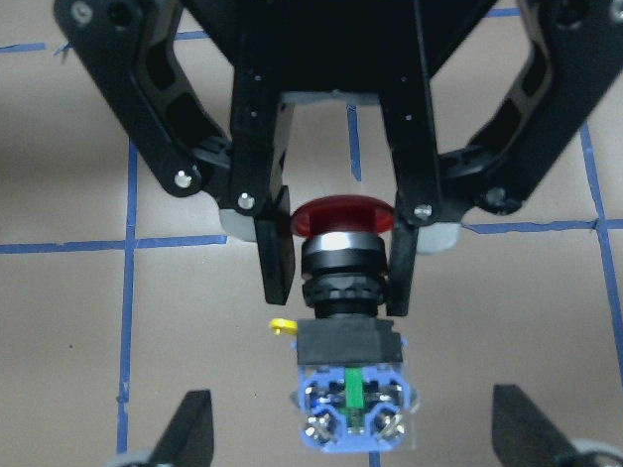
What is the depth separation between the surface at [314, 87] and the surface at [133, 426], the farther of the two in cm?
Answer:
32.8
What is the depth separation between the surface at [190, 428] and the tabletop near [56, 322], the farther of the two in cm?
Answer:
34.7
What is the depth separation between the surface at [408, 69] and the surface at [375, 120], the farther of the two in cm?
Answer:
38.4
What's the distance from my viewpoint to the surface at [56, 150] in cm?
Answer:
50.7
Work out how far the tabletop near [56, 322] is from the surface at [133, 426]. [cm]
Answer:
13.2
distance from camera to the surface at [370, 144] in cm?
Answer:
48.9
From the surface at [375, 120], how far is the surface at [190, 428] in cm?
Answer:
42.2
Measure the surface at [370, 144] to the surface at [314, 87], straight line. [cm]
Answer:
38.2
